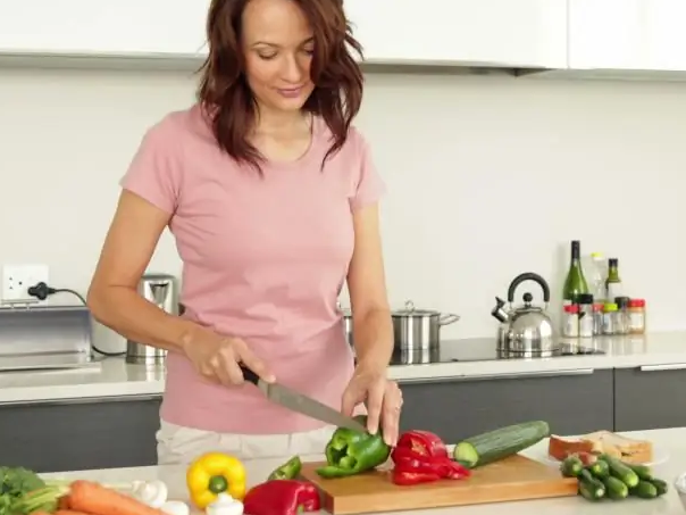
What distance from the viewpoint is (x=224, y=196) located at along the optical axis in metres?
2.23

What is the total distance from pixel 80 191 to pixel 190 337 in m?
1.67

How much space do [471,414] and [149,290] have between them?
0.90 meters

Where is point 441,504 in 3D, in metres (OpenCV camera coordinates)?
(0.13, 0.34, 1.81)

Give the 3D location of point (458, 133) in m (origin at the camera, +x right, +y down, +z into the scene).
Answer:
(0.35, -0.37, 3.97)

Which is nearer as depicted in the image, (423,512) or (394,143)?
(423,512)

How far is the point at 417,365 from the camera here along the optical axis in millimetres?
3337

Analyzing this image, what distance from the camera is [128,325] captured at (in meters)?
2.20

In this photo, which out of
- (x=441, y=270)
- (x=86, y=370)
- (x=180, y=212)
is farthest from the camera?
(x=441, y=270)

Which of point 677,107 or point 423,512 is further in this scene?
point 677,107

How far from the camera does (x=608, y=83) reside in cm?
413

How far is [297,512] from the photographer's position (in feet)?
5.80

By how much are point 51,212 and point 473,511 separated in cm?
213

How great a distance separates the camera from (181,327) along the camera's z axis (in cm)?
212

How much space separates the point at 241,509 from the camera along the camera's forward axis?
5.72ft

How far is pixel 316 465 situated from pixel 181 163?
1.91 feet

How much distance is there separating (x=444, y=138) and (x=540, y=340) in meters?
0.71

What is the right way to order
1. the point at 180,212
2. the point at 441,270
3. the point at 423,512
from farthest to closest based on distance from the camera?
1. the point at 441,270
2. the point at 180,212
3. the point at 423,512

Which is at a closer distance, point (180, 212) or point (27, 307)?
point (180, 212)

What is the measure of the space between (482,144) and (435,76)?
0.26 meters

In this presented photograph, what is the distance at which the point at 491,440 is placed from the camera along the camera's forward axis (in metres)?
1.97

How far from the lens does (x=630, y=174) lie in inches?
164

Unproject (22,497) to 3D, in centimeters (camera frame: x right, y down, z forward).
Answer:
(-38, 28, 156)
